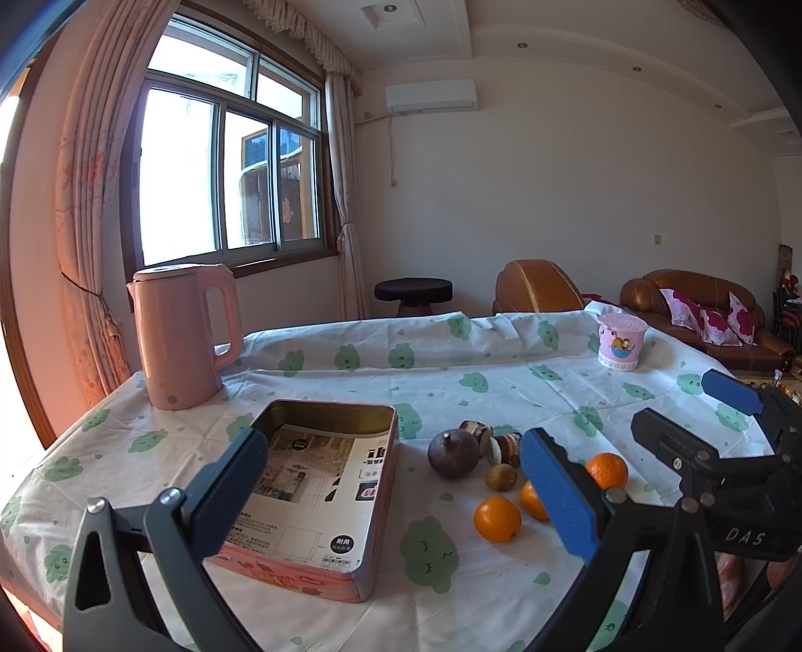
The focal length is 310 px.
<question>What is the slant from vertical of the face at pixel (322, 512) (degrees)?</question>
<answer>90°</answer>
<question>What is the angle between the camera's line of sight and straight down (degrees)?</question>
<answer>73°</answer>
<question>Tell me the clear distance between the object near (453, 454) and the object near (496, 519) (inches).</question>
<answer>2.0 in</answer>
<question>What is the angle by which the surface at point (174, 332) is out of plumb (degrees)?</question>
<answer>2°</answer>
